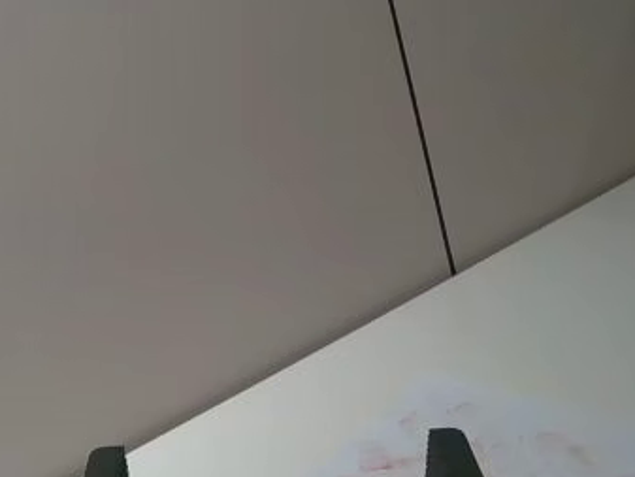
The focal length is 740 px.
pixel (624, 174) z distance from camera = 728 mm
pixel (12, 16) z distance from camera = 407 mm
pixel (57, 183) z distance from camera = 441 mm
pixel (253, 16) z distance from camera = 498 mm
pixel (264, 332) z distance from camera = 543 mm
